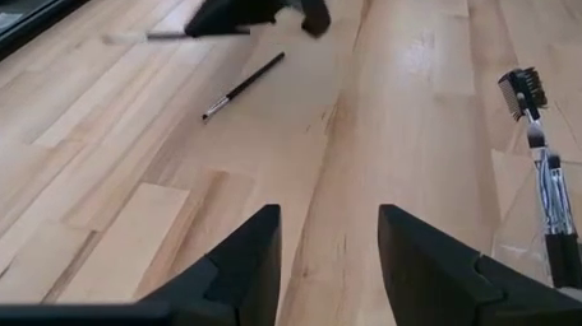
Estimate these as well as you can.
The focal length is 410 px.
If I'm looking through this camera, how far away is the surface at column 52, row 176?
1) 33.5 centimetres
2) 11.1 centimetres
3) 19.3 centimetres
1

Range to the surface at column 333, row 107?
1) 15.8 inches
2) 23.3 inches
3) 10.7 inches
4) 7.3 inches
1

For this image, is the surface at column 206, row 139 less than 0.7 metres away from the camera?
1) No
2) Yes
2

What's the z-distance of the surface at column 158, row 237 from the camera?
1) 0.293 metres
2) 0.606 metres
1

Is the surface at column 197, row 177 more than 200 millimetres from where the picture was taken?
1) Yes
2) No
1

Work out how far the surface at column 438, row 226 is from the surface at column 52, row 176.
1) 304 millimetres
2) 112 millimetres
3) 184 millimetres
1

